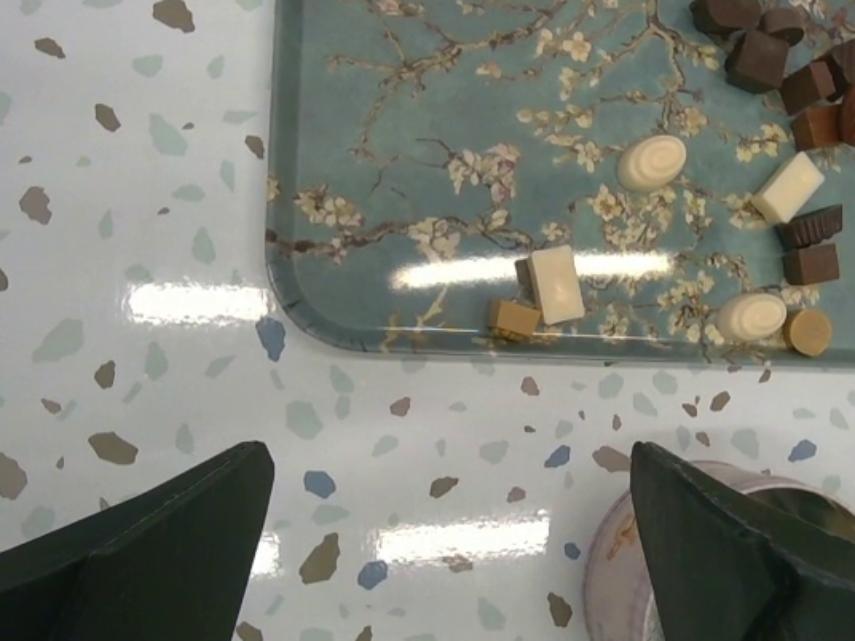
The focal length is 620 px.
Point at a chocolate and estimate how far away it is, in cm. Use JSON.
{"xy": [756, 59], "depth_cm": 32.8}
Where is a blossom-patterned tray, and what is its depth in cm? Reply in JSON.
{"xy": [460, 102], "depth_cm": 31.2}
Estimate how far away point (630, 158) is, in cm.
32.0
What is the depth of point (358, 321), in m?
0.299
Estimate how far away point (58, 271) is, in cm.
27.5
